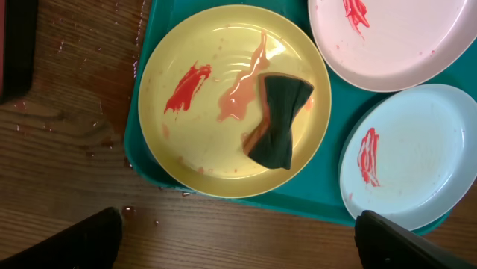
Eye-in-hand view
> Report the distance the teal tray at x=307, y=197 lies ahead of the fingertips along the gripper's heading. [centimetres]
16.5 cm
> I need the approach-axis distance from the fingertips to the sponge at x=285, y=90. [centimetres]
15.2 cm
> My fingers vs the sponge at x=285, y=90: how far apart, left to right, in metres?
Right 0.044 m
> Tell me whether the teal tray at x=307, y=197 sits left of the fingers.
Nope
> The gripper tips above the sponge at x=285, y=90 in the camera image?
Nope
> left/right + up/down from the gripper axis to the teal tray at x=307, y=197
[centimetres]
Right 8.5 cm, then down 12.9 cm
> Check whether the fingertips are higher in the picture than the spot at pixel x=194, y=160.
Nope
